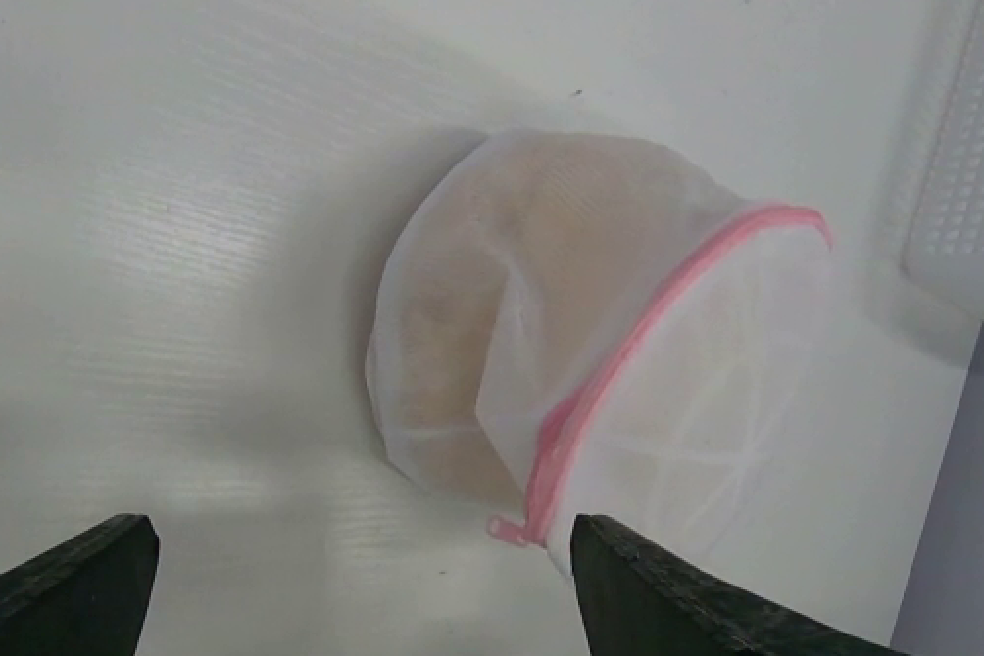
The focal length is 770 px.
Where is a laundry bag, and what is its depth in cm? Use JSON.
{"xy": [596, 329], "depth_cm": 24.1}
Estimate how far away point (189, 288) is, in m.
0.282
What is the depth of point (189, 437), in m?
0.296
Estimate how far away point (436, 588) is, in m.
0.387
